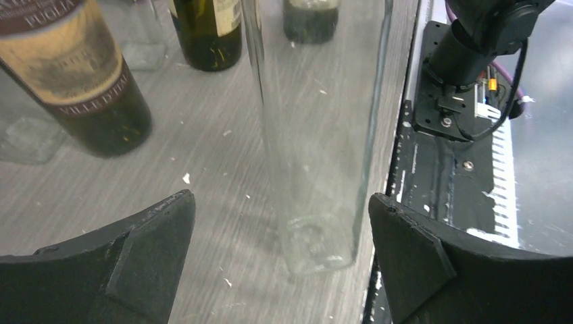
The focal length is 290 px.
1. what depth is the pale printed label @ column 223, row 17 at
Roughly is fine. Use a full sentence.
The camera sees the pale printed label @ column 223, row 17 at a depth of 30 centimeters.
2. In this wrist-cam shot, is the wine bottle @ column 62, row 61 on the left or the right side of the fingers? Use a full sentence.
From the hand's current position, the wine bottle @ column 62, row 61 is to the left.
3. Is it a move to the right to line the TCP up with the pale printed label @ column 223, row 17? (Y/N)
N
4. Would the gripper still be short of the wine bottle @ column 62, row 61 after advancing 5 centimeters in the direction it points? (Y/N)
Y
